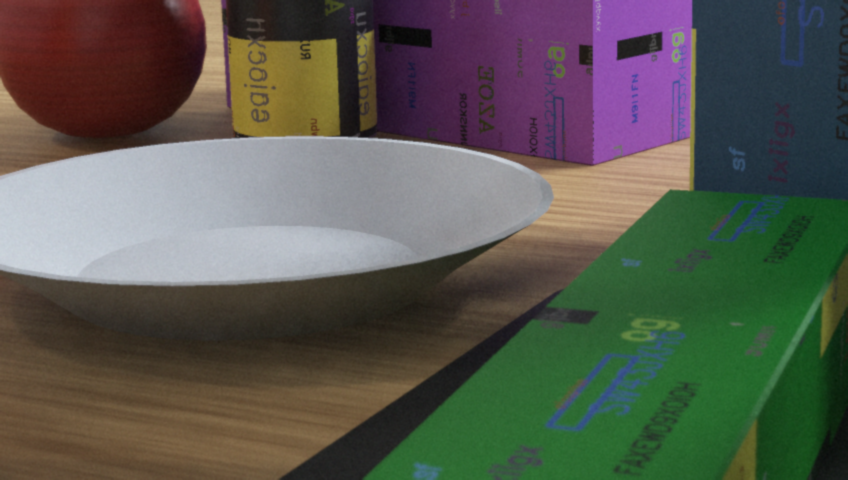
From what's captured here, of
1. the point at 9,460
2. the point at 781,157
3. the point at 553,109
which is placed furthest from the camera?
the point at 553,109

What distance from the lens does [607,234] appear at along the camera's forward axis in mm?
496

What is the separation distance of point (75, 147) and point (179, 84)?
0.150 ft

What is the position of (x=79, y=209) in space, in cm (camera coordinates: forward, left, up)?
(48.7, 9.9, 0.9)

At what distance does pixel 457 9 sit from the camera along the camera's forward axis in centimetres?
61.0

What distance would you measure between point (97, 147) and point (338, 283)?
27.8cm

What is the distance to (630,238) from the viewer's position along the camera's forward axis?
1.143 feet

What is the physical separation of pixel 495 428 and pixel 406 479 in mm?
22

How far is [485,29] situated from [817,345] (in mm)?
316

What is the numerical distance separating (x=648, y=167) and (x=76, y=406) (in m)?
0.268

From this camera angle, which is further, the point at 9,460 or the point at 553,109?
the point at 553,109

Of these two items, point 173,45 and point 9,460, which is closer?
point 9,460

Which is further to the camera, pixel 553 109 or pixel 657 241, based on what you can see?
pixel 553 109

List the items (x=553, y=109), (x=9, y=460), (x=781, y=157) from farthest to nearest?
(x=553, y=109) > (x=781, y=157) > (x=9, y=460)

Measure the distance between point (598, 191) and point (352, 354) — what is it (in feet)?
0.567

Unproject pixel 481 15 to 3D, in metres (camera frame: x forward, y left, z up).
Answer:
(0.603, -0.020, 0.080)

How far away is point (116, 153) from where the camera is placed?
512 mm

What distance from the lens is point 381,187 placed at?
1.652 ft

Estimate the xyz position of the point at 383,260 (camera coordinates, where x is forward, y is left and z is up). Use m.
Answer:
(0.460, 0.011, -0.006)

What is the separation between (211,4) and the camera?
3.465ft

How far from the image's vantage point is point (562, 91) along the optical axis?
1.921 ft

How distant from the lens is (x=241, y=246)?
0.478 meters

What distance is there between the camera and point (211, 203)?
1.662ft
